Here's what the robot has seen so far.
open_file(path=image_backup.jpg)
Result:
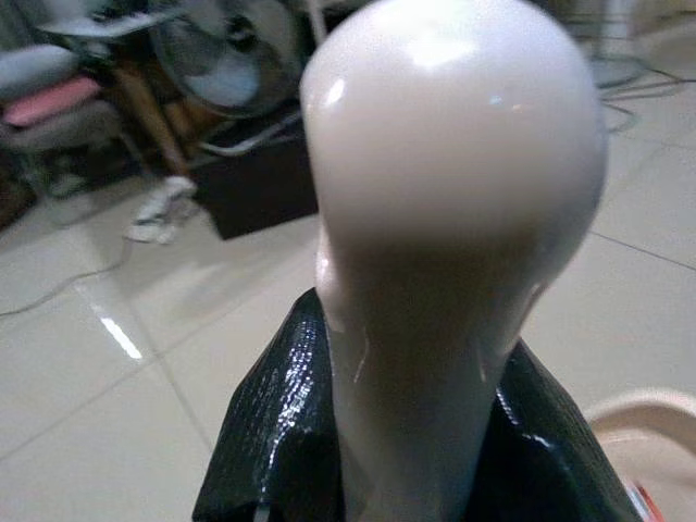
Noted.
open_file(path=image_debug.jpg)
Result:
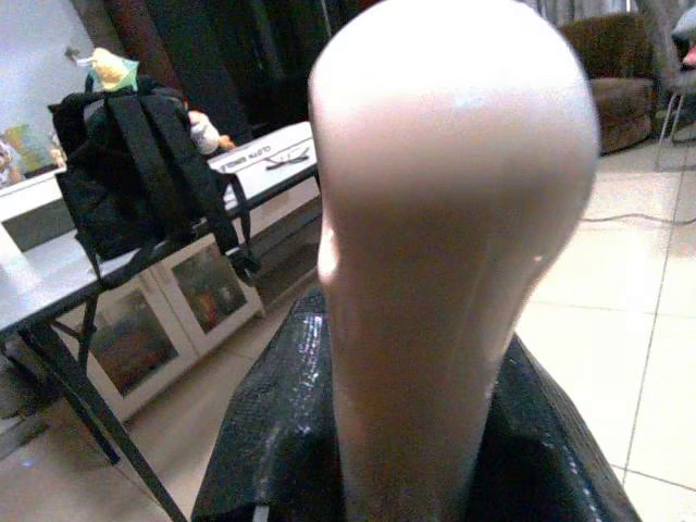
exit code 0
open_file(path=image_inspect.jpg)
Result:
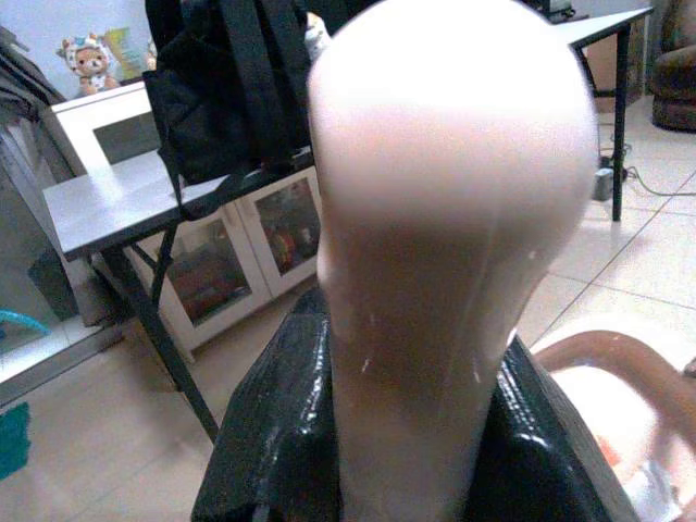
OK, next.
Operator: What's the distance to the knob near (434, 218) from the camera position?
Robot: 5.2 cm
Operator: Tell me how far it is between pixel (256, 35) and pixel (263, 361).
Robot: 60.1 cm
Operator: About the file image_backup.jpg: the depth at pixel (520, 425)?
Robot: 5.6 cm
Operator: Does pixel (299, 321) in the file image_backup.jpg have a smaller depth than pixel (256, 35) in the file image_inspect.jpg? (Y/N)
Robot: Y
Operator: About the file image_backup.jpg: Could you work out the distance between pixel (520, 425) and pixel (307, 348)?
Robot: 3.0 cm
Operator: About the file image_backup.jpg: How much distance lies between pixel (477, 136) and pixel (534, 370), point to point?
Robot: 3.5 cm
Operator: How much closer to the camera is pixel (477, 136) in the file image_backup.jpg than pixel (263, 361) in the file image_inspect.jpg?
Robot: 2.4 cm
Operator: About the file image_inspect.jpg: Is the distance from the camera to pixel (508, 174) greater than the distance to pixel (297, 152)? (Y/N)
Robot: N
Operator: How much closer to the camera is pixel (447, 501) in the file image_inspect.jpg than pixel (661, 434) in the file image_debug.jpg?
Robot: 83.7 cm
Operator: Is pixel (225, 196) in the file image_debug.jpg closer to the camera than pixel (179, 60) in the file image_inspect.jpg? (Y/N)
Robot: N
